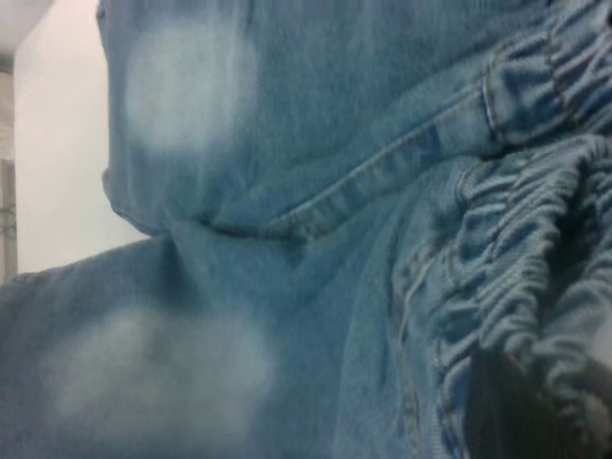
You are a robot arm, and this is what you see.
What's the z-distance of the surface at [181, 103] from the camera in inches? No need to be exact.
16
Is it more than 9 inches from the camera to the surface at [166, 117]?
Yes
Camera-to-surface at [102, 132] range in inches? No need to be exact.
24
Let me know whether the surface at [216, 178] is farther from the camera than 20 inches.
No
